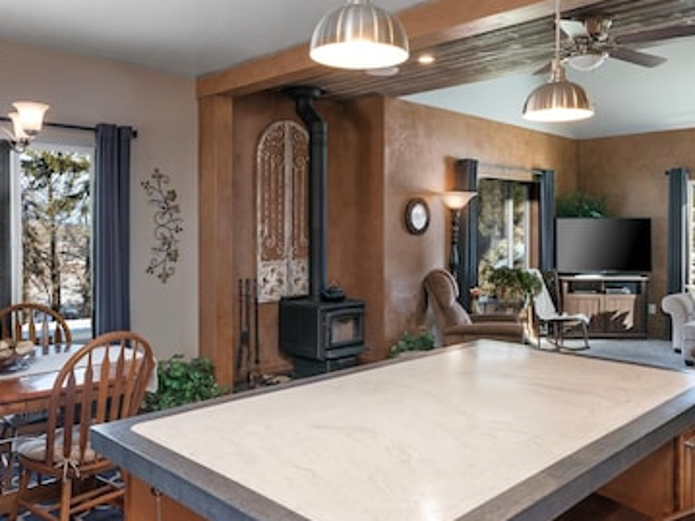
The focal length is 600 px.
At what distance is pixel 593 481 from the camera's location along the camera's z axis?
1.32m

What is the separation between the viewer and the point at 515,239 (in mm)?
8127

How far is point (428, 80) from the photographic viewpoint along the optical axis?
5.28m

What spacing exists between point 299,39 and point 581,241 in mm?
5542

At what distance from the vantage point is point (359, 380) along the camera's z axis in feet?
6.86

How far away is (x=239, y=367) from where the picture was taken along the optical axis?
5528mm

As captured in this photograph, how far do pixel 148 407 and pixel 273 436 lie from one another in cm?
340

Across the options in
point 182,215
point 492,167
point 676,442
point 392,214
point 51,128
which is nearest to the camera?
point 676,442

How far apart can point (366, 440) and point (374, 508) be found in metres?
0.35

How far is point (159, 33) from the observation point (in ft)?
12.9

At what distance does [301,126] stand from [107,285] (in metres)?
2.48

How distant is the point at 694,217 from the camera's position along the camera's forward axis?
8044 millimetres

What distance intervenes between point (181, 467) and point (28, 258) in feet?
12.0

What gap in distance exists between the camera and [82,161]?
4580mm

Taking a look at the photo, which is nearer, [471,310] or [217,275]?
[217,275]

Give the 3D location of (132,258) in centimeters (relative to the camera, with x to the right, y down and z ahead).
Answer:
(-174, -2, 477)

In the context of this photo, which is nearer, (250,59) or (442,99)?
(250,59)

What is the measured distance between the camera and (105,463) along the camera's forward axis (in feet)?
9.00

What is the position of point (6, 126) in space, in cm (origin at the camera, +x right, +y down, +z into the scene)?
(-240, -94, 407)

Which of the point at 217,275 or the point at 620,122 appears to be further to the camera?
the point at 620,122

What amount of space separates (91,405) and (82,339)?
192 centimetres

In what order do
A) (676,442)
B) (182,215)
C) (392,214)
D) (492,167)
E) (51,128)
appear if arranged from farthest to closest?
(492,167) → (392,214) → (182,215) → (51,128) → (676,442)

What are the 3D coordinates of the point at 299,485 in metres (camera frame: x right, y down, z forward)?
(-0.10, 0.44, 1.21)
